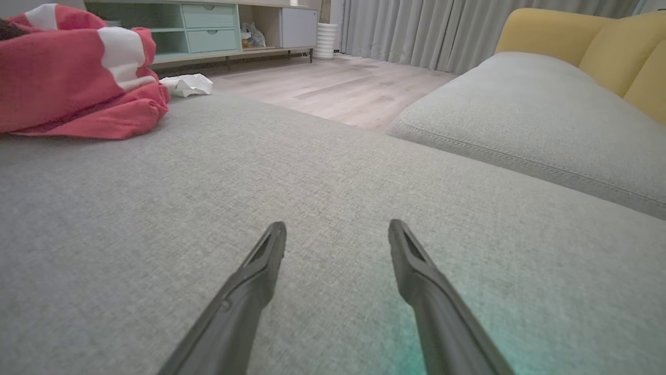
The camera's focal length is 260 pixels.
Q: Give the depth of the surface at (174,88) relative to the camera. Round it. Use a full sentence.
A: The distance between the camera and the surface at (174,88) comes out to 31 cm.
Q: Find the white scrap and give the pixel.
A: (188,85)
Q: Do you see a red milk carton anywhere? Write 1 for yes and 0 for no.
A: 0
